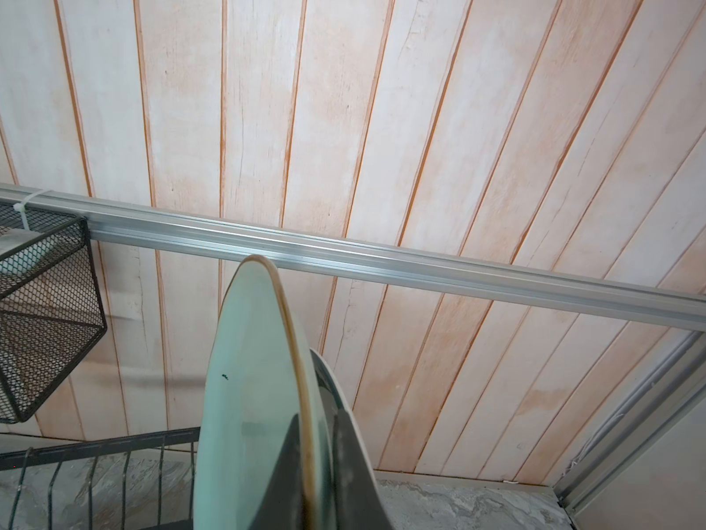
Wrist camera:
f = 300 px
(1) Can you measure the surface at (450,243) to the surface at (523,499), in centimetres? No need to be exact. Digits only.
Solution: 47
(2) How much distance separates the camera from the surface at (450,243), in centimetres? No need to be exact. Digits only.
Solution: 37
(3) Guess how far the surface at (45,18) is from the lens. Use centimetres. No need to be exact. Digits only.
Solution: 22
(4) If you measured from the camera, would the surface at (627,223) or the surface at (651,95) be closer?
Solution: surface at (651,95)
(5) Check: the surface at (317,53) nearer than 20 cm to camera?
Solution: No
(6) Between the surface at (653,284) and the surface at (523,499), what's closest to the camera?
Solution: surface at (653,284)
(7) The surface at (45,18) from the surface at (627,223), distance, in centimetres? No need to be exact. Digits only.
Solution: 61
